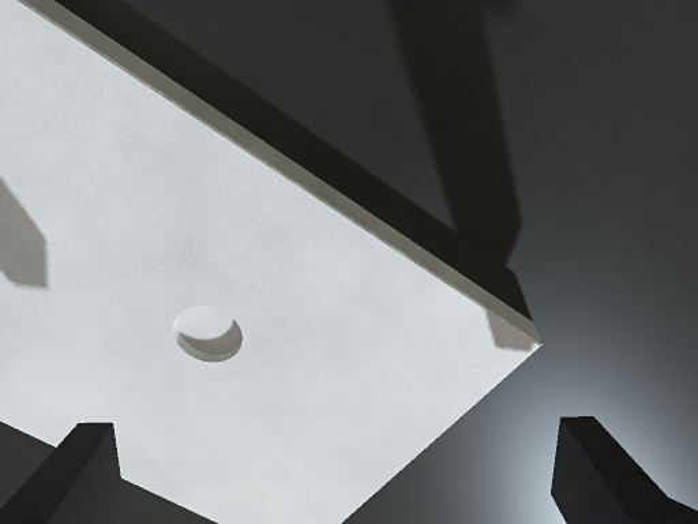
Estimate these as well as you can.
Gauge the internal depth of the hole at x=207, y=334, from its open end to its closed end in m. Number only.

0.003

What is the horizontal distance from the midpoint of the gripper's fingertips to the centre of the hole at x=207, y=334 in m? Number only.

0.040

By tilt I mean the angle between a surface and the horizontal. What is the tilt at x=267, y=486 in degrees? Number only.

0

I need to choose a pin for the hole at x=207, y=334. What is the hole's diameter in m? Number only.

0.018

